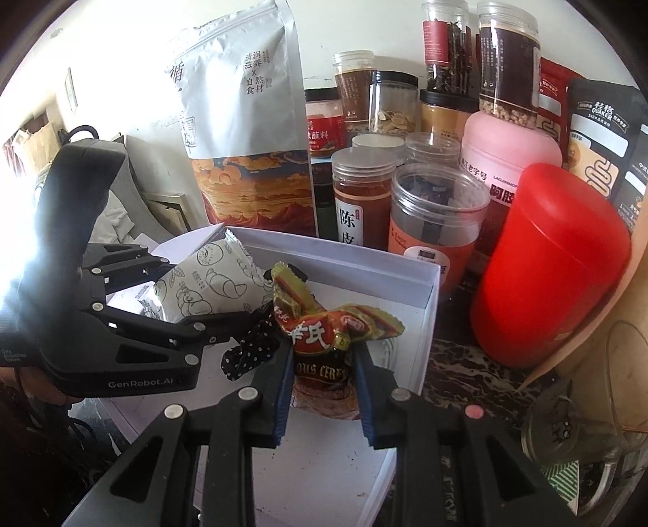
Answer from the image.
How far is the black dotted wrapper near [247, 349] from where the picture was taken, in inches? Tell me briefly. 7.1 inches or so.
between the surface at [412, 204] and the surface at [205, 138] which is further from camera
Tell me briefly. I think the surface at [205, 138].
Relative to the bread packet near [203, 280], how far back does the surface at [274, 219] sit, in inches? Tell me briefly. Roughly 3.6 inches farther from the camera.
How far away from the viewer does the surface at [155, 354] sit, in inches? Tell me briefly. Maybe 3.7 inches.
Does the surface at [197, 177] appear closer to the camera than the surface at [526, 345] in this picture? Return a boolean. False
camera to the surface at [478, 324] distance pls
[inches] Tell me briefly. About 7.4 inches.
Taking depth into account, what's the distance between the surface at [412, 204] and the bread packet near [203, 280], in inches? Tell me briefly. It's about 6.2 inches.
